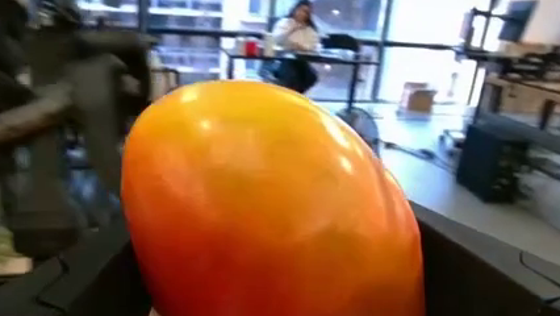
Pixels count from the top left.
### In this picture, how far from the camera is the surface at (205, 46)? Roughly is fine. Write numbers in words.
Four hundred forty-four centimetres

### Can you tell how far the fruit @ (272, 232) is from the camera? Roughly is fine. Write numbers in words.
Eight centimetres

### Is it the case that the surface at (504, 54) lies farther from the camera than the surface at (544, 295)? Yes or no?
Yes

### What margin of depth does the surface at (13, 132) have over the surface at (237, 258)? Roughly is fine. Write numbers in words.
Thirteen centimetres

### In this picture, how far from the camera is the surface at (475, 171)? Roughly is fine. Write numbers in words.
Three hundred thirty-three centimetres

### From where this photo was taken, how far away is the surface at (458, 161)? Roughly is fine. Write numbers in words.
Three hundred fifty-seven centimetres

